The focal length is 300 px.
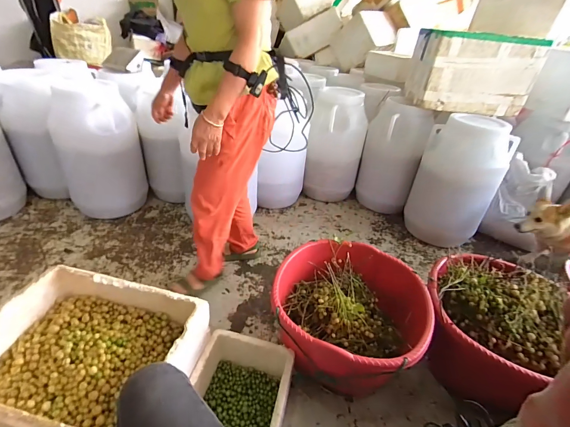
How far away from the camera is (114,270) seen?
1.35m

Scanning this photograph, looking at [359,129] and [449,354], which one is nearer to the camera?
[449,354]

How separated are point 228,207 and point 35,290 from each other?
1.950ft

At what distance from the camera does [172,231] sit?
1610 millimetres

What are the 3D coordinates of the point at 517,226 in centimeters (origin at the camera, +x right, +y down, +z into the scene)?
(99.9, 5.6, 130.7)

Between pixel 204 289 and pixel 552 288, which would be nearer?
pixel 552 288

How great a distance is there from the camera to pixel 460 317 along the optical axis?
87.0 cm

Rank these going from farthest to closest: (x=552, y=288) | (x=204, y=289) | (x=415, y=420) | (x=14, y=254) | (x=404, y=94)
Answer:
(x=404, y=94) → (x=14, y=254) → (x=204, y=289) → (x=415, y=420) → (x=552, y=288)

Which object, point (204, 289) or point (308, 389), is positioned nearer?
point (308, 389)

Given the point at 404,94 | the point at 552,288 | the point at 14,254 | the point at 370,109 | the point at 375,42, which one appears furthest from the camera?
the point at 375,42

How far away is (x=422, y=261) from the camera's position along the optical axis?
1497 mm

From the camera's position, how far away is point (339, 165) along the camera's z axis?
1808 mm

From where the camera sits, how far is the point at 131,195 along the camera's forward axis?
1730mm

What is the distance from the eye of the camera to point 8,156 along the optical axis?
5.044ft

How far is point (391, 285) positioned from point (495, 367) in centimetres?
35.8

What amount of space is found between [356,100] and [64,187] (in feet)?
5.35

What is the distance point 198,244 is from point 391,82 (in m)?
1.74

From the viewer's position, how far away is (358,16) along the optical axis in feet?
8.05

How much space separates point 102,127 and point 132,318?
0.98 metres

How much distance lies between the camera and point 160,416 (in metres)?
0.46

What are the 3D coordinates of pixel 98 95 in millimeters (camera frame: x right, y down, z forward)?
(-849, -536, 1385)

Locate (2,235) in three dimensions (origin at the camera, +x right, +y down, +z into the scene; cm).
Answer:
(-138.1, 10.8, 148.9)

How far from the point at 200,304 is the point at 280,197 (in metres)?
1.13
